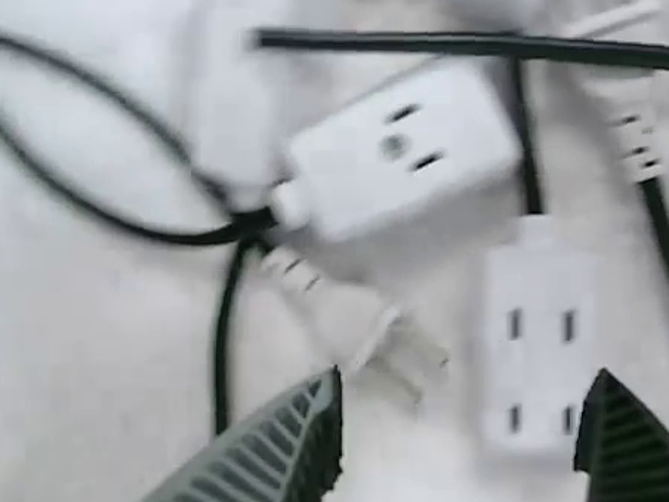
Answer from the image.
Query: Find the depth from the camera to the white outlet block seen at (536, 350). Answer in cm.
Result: Around 15.5 centimetres.
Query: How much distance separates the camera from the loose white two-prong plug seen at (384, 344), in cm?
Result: Around 16.4 centimetres.
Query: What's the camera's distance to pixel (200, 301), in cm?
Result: Around 17.2 centimetres.
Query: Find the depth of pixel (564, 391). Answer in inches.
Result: Around 6.1 inches.
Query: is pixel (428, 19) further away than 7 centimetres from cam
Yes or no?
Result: Yes.
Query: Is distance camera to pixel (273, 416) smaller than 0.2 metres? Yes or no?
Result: Yes.
